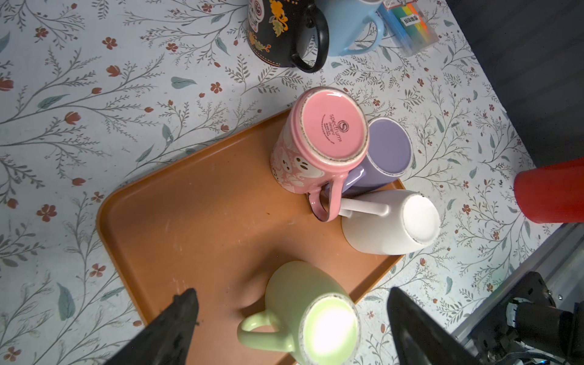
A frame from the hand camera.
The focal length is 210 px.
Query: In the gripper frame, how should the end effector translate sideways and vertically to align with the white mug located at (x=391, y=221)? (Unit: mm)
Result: 111 millimeters right, 48 millimeters down
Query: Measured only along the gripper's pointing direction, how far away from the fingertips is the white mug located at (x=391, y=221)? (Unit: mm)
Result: about 120 millimeters
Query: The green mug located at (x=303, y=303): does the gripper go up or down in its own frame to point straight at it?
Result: down
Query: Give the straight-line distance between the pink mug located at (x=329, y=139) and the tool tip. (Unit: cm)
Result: about 14.3 centimeters
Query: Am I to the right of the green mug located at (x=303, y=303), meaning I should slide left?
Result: no
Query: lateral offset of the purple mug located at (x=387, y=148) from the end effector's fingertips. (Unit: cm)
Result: 11.9 centimeters right
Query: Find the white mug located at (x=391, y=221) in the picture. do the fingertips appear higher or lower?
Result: lower
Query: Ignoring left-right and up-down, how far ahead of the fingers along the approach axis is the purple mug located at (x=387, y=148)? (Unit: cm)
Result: about 18.0 centimeters
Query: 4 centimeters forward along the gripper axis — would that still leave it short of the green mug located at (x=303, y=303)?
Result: yes
